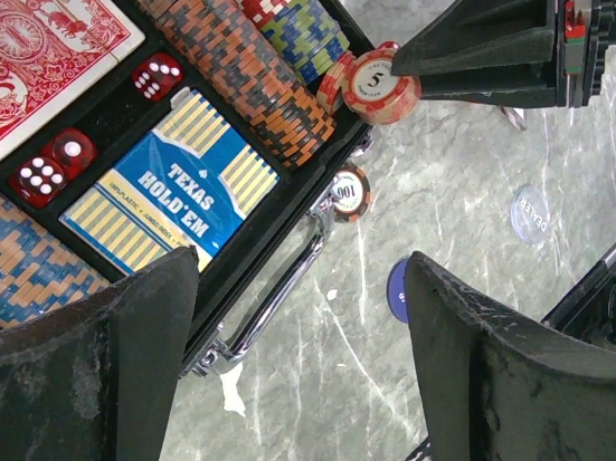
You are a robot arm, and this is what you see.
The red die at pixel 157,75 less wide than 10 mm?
No.
